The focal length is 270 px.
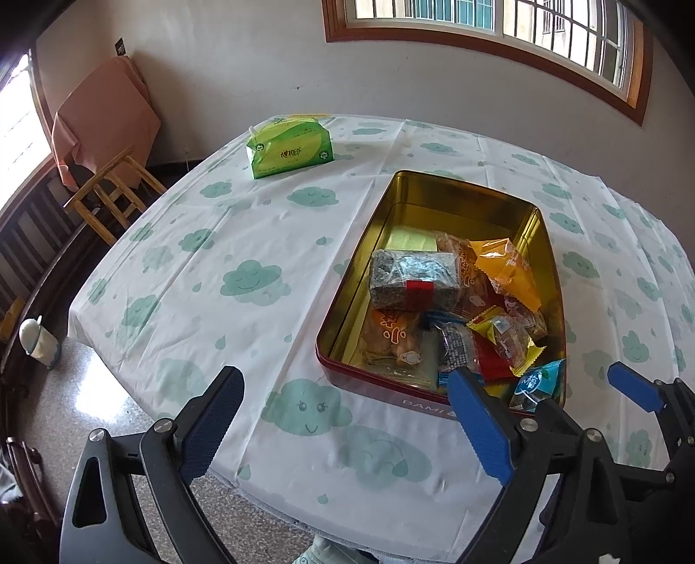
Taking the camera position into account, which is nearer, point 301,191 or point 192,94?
point 301,191

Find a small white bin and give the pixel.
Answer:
[37,343]

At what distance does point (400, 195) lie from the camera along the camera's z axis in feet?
0.988

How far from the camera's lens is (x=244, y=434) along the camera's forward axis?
6.91 inches

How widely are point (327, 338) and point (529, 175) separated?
474 mm

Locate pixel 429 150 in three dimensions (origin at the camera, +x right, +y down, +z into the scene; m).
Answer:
(0.150, -0.262, 0.418)

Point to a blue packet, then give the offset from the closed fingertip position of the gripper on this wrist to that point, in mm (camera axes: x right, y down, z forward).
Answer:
(537, 384), offset (133, 28, 14)

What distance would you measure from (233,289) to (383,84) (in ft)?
3.941

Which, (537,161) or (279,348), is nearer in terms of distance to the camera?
(279,348)

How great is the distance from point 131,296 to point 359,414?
1.025 feet

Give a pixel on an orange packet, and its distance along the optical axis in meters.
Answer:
(506,269), 0.182 meters

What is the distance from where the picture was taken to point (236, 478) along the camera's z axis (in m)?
0.156

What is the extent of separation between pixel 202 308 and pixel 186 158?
7.006ft

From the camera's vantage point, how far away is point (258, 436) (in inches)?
6.87

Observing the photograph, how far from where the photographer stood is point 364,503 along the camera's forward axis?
143mm

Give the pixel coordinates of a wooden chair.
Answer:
(104, 197)

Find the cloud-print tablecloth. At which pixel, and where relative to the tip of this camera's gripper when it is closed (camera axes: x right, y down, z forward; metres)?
[243,278], offset (-0.107, -0.052, 0.136)

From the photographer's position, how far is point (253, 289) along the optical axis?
258 mm

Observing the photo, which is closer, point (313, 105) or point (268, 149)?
point (268, 149)

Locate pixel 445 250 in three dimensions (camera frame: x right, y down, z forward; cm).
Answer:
(8.8, -4.0, 22.4)

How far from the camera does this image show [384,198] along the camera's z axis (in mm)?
250

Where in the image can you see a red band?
[413,282]

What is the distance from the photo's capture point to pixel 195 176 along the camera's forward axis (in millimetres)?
437
